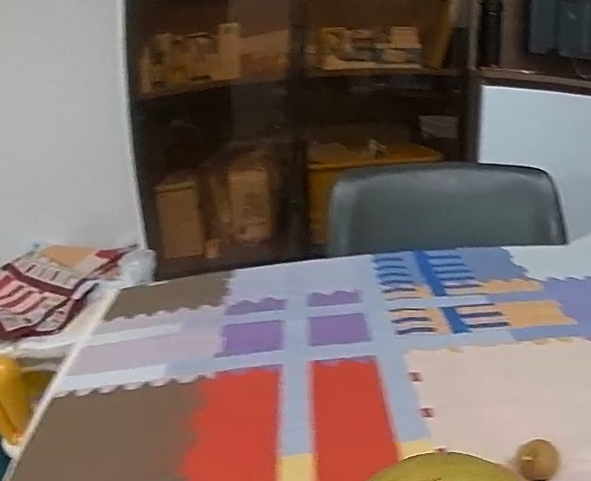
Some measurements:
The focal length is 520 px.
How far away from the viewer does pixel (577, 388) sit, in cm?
38.2 centimeters.
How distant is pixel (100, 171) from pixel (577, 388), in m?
1.574 meters.
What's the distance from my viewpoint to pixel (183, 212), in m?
1.421 meters.
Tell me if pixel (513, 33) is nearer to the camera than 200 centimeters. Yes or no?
Yes.
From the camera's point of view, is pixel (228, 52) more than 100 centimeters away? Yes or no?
Yes.
